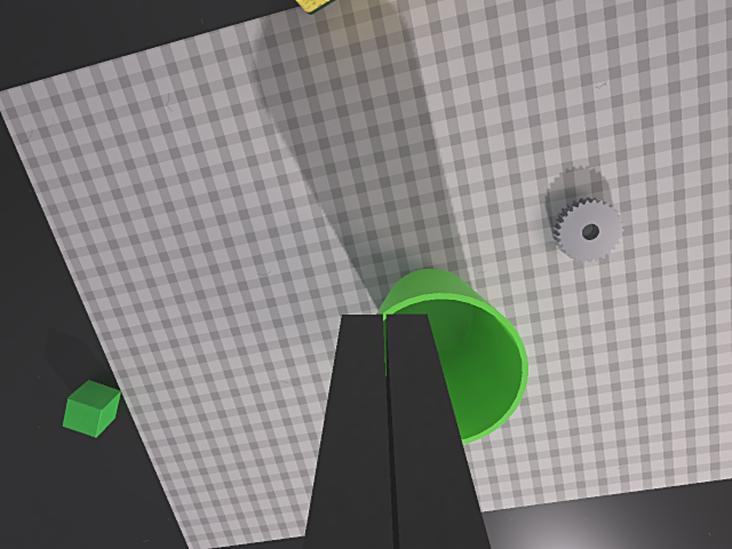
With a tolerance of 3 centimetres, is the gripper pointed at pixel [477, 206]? No.
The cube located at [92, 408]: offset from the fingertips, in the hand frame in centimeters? Left 19.7 centimetres, down 13.5 centimetres, forward 17.8 centimetres.
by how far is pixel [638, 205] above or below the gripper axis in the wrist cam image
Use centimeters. Up 0.6 centimetres.
